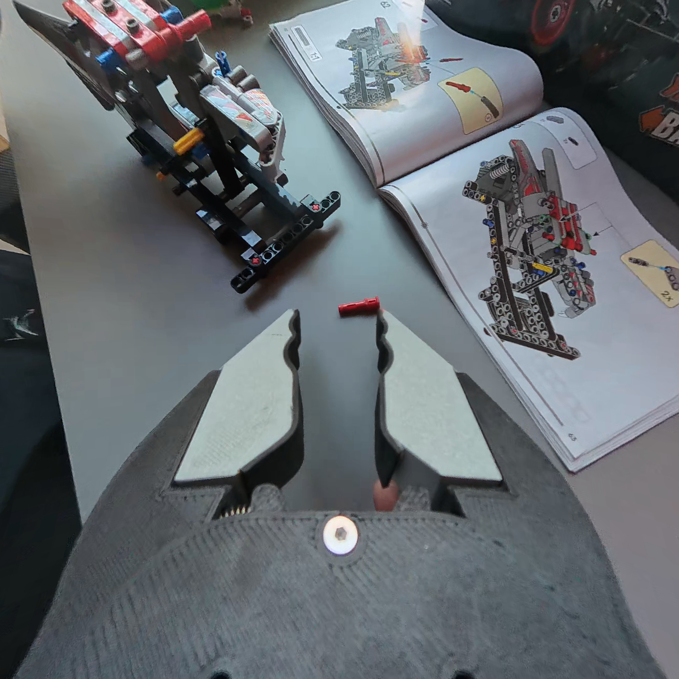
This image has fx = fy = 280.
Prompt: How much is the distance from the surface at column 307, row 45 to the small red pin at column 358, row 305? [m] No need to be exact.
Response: 0.23 meters

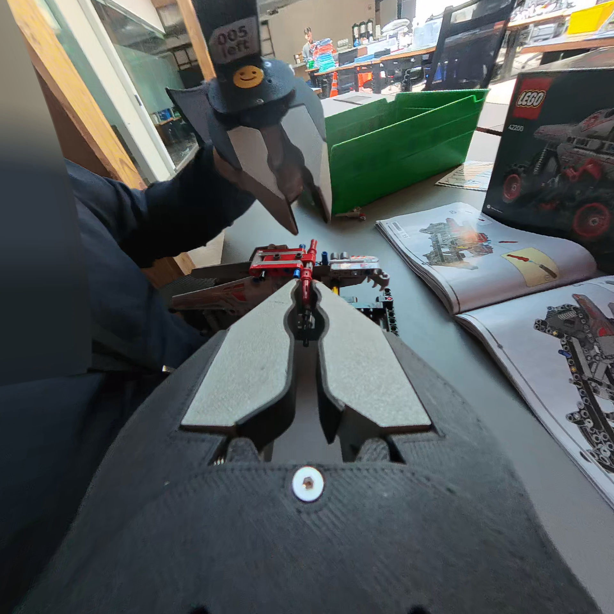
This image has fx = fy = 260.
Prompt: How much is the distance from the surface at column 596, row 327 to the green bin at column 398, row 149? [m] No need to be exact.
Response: 0.33 meters

